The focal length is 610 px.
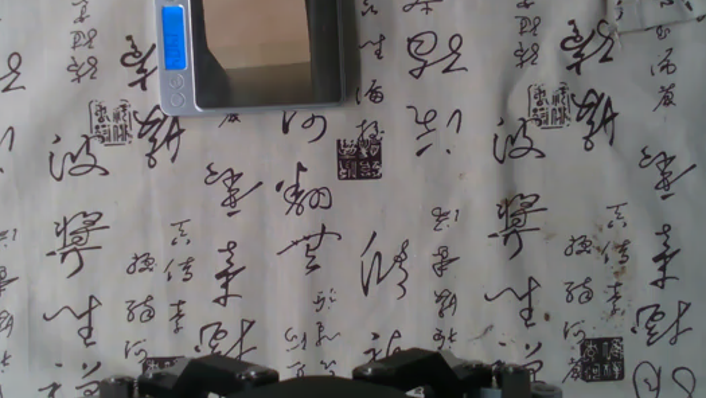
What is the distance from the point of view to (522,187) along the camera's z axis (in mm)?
422

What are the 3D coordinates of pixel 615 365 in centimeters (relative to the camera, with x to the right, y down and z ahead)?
(17.9, 11.4, 42.9)

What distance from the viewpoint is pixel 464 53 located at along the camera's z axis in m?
0.417

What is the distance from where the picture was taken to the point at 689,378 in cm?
43.2

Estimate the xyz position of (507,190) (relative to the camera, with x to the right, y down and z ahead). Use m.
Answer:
(0.106, -0.006, 0.421)

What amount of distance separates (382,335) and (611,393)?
0.162m

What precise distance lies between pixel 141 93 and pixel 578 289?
0.327 meters

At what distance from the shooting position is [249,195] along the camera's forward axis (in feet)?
1.348

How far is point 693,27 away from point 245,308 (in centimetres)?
36.2

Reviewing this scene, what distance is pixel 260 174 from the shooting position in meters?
0.411

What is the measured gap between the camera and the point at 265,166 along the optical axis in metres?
0.411

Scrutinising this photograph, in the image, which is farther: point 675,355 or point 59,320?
point 675,355

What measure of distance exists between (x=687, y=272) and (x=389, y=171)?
217mm

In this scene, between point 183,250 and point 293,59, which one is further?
point 183,250

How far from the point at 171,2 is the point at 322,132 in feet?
0.432

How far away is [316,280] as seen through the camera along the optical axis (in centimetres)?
41.6

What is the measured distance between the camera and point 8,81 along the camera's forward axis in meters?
0.398

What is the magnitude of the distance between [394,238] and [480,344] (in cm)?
9.4

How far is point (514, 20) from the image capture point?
41.8cm

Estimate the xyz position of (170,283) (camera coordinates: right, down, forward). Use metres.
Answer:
(-0.124, 0.057, 0.409)
